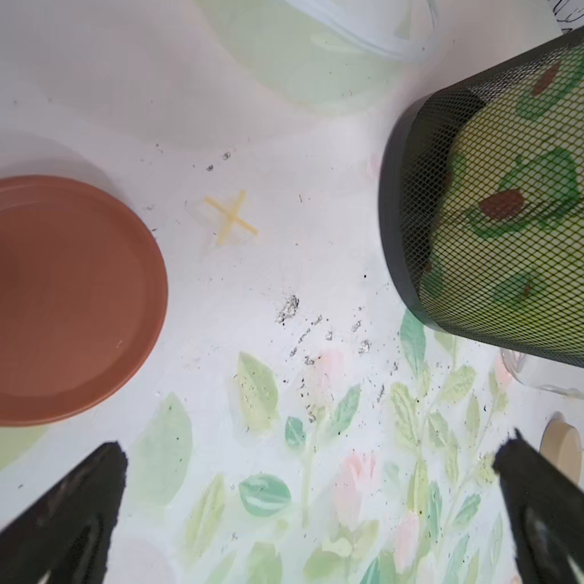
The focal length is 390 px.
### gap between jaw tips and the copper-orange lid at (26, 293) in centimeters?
10.8 centimetres

